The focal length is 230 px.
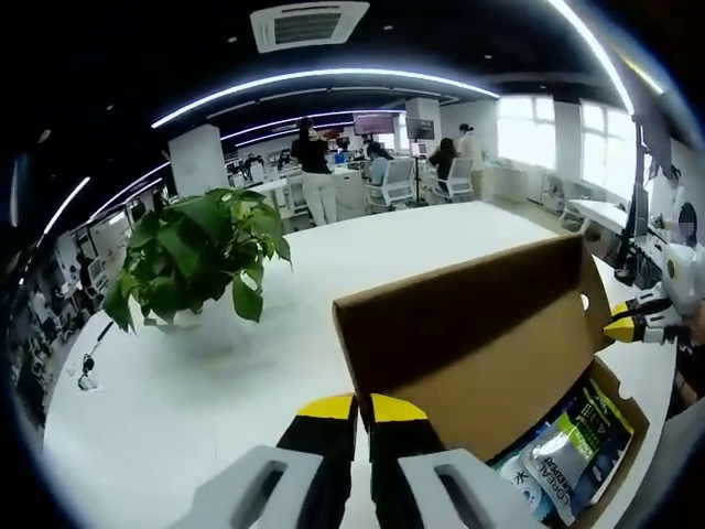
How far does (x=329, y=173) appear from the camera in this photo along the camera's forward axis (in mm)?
2404

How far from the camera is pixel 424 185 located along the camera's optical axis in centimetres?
333.1

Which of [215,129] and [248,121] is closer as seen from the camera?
[215,129]

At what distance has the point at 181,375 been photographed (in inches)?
12.90

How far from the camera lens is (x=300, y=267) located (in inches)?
24.87

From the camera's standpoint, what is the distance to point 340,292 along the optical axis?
1.677 feet

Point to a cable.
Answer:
(88,365)

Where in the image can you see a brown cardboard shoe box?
[629,413]

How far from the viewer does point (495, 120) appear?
137.60 inches

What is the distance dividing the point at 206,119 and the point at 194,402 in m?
5.726

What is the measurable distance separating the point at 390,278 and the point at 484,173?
137.37 inches

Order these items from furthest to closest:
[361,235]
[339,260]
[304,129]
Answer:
[304,129]
[361,235]
[339,260]

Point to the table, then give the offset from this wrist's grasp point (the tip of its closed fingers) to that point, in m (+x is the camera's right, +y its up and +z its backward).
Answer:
[220,386], offset (-0.242, -0.119, -0.190)

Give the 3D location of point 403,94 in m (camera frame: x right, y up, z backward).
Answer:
(0.946, 4.574, -4.037)

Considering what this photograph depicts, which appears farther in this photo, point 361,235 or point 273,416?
point 361,235

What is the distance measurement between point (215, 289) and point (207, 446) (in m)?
0.240

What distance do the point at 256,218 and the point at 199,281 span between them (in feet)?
0.454

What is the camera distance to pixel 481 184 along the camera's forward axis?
9.969 ft

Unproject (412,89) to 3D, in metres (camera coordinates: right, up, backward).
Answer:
(1.095, 4.432, -3.727)

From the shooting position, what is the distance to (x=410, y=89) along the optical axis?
373.3 centimetres

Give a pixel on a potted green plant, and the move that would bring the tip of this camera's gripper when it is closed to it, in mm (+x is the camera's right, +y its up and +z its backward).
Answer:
[198, 259], offset (-205, 85, -112)
